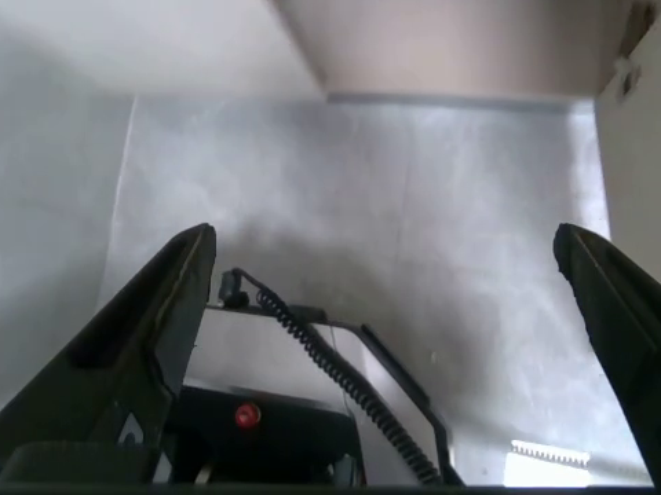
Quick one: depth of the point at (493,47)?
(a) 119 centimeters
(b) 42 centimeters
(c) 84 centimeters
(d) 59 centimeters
(d)
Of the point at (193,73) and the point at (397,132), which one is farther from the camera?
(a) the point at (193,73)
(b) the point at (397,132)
(b)
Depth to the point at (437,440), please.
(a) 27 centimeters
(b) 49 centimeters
(b)
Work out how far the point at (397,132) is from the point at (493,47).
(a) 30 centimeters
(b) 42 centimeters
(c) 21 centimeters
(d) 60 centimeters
(c)
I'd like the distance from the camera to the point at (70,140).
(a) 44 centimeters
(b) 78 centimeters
(b)
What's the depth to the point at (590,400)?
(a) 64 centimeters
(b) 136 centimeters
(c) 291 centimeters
(a)
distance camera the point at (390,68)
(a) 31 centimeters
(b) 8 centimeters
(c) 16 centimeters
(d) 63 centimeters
(d)
